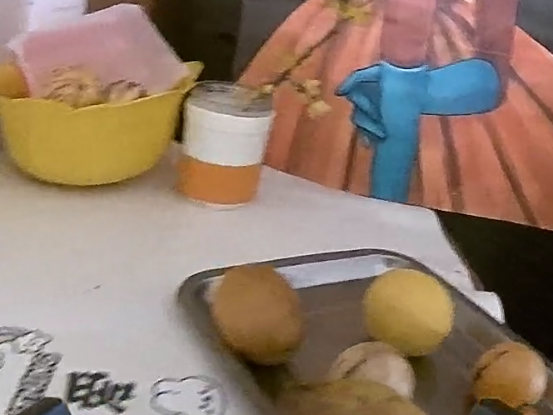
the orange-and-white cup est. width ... 8 cm
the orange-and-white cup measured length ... 12 cm
